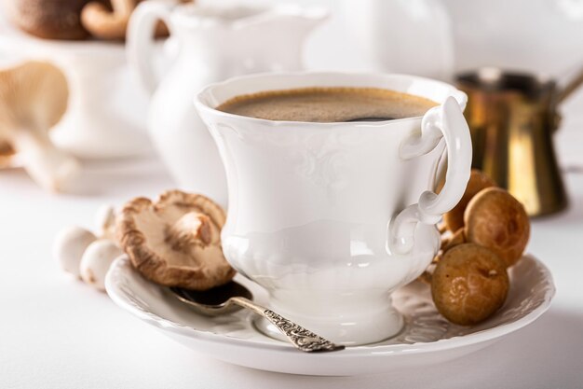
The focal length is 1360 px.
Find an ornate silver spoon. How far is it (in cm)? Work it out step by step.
Position in the image: (243, 299)
Endpoints: (170, 288), (342, 348)
Apparent size = √((342 - 170)² + (348 - 288)²) = 182 px
Actual size ≈ 6.0 cm
Distance from the camera = focal length · actual size / apparent size = 1360 · 6.0 / 182 = 44.8 cm
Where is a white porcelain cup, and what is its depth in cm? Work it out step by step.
Position in the image: (337, 200)
Endpoints: (317, 332), (358, 75)
Apparent size = √((358 - 317)² + (332 - 75)²) = 260 px
Actual size ≈ 8.0 cm
Distance from the camera = focal length · actual size / apparent size = 1360 · 8.0 / 260 = 41.8 cm
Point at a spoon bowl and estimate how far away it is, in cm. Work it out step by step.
Position in the image: (213, 298)
Endpoints: (178, 298), (252, 298)
Apparent size = 252 - 178 = 74 px
Actual size ≈ 2.5 cm
Distance from the camera = focal length · actual size / apparent size = 1360 · 2.5 / 74 = 45.9 cm
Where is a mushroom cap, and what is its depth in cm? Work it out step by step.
Position in the image: (176, 240)
Endpoints: (122, 210), (234, 272)
Apparent size = √((234 - 122)² + (272 - 210)²) = 128 px
Actual size ≈ 4.3 cm
Distance from the camera = focal length · actual size / apparent size = 1360 · 4.3 / 128 = 45.7 cm
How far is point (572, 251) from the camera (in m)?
0.55
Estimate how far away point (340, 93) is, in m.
0.47
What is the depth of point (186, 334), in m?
0.40
